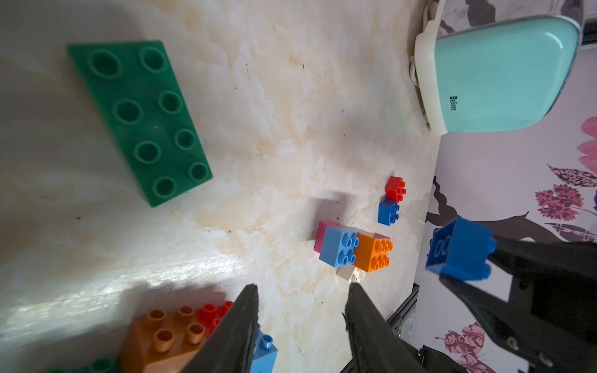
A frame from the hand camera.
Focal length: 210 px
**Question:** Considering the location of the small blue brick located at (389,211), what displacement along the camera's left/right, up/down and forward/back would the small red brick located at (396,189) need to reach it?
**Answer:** left: 1.5 cm / down: 3.3 cm / back: 0.9 cm

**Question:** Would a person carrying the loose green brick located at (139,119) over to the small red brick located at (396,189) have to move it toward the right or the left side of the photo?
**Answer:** right

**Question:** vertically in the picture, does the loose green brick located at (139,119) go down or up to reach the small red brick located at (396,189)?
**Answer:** down

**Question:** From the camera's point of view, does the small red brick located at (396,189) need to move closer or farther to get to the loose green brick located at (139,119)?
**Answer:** closer

